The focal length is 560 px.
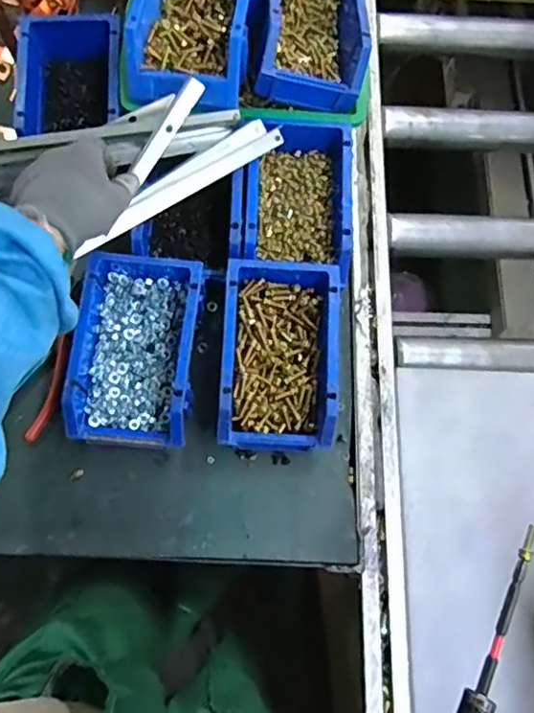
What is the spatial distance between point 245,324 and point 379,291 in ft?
0.558

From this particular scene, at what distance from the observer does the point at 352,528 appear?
0.500m

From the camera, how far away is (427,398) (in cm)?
55.9

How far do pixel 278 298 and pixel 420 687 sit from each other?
365 mm

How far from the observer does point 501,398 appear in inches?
22.17

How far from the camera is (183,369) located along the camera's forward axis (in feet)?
1.502

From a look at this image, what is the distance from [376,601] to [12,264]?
1.349 feet

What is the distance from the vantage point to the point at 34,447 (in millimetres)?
504

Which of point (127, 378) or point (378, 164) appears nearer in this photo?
point (127, 378)

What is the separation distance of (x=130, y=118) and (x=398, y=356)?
14.06 inches

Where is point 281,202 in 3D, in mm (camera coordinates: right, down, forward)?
(15, -154, 554)

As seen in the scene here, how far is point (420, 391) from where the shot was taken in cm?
56.1

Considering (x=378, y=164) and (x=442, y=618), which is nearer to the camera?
(x=442, y=618)

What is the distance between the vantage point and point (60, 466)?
500 mm

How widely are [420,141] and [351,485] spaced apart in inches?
17.24

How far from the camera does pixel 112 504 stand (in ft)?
1.629

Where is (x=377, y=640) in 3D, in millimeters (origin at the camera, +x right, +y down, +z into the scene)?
(97, 249, 498)

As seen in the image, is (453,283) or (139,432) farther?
(453,283)

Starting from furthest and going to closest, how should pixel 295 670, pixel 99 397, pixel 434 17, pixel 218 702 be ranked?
pixel 295 670 > pixel 434 17 > pixel 99 397 > pixel 218 702

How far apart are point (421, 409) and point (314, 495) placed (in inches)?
5.53

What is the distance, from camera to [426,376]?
56.6 cm

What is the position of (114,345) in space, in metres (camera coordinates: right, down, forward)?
(-0.136, -0.010, 0.493)

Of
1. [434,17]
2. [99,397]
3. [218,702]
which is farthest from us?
[434,17]
